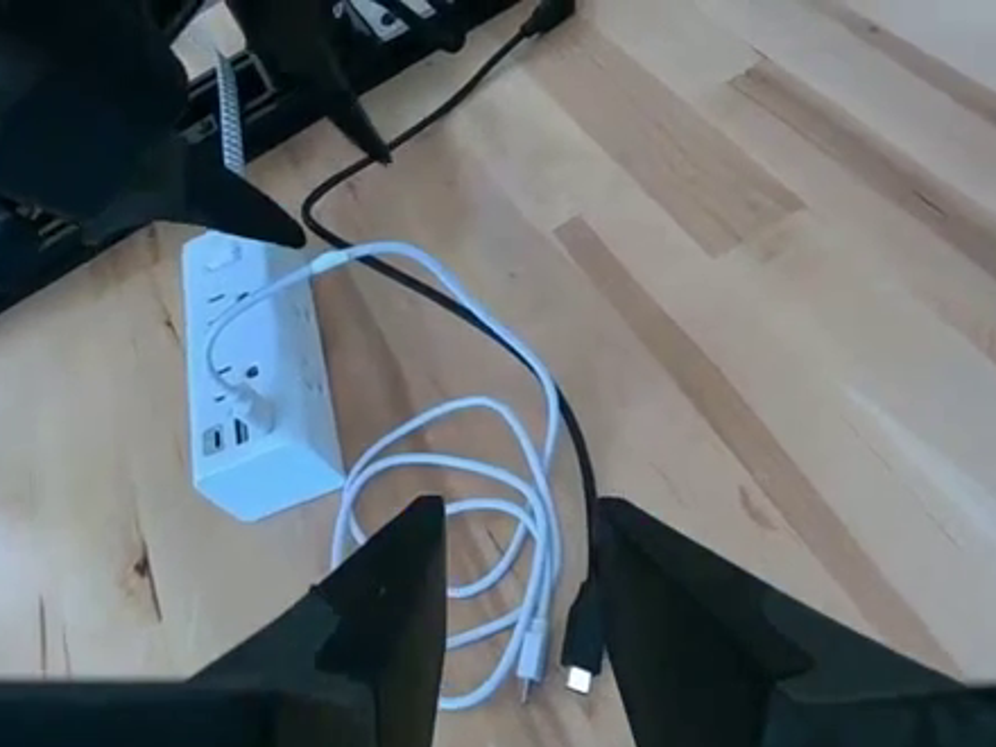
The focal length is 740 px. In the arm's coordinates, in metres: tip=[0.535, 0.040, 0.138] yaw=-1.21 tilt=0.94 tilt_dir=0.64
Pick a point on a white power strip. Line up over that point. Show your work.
White power strip: at (238, 308)
Spot straight below the gripper: (652, 683)
Offset right in the image: about -0.144 m
Offset up in the image: about 0.148 m
Image right, in the arm's axes = (cos(yaw), sin(yaw)) = (cos(-1.21), sin(-1.21)) = (0.353, -0.936)
Image up, in the arm's axes = (-sin(yaw), cos(yaw)) = (0.936, 0.353)
Move = offset right * image right + offset up * image up = -0.144 * (0.353, -0.936) + 0.148 * (0.936, 0.353) = (0.088, 0.187) m
Goal = tip + move = (0.535, 0.040) + (0.088, 0.187) = (0.623, 0.227) m
Length of the move = sqrt(0.088^2 + 0.187^2) = 0.207 m
Lined up already (within 0.02 m)? 0.207 >= 0.02, so no
